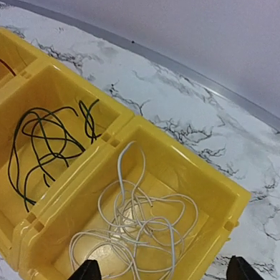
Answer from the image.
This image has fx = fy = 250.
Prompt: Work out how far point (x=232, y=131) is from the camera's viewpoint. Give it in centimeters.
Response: 30.3 cm

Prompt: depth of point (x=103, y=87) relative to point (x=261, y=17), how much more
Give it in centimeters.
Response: 9.1 cm

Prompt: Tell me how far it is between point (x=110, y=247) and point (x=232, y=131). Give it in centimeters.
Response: 20.5 cm

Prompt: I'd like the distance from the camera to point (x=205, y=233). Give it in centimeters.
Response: 20.2 cm

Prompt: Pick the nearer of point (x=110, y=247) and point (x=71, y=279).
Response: point (x=71, y=279)

